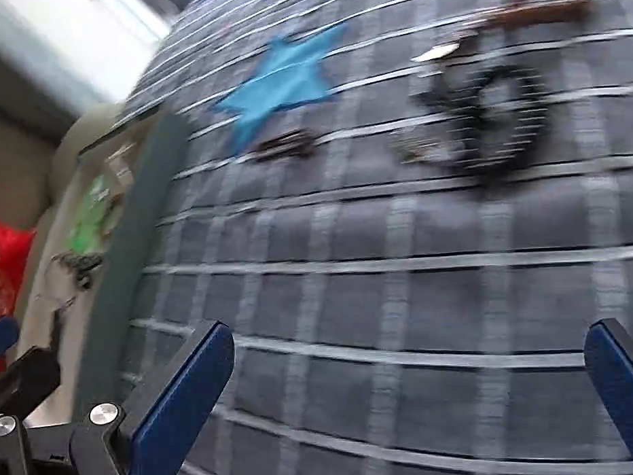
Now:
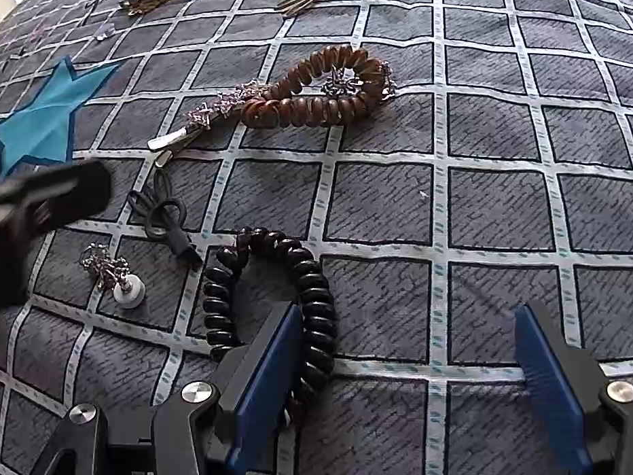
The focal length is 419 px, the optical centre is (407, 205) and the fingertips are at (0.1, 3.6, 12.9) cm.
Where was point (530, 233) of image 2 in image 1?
out of view
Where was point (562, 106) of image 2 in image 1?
out of view
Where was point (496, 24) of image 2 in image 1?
out of view
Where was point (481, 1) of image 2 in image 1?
out of view
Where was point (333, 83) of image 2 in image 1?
out of view
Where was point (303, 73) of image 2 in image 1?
out of view
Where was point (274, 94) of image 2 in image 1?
[513, 9]
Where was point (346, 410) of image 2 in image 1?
out of view
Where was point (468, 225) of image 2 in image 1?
out of view
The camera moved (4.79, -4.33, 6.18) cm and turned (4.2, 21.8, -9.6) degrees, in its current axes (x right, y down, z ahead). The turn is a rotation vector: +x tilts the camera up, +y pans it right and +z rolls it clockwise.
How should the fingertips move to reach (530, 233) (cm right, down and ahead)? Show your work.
Same point in image 1: out of view, so can't triangulate
Depth by eye ≈ 14.2 cm
Right of the camera = (x - centre x) × depth / focal length = (530 - 407) × 14.2 / 419 = 4.2 cm
Down from the camera = (y - centre y) × depth / focal length = (233 - 205) × 14.2 / 419 = 0.9 cm
From the fingertips = (right, down, depth) - fingertips = (4.2, 0.9, 14.2) - (0.1, 3.6, 12.9) = (4.1, -2.7, 1.3) cm
Between the fingers? no
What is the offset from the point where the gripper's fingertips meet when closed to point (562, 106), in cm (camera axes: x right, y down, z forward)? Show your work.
Same point in image 1: out of view, so can't triangulate
Depth by eye ≈ 17.9 cm
Right of the camera ≈ 7.1 cm
Down from the camera ≈ -4.5 cm
From the fingertips = (right, down, depth) - fingertips = (7.1, -4.5, 17.9) - (0.1, 3.6, 12.9) = (7.0, -8.1, 5.0) cm
Between the fingers? no
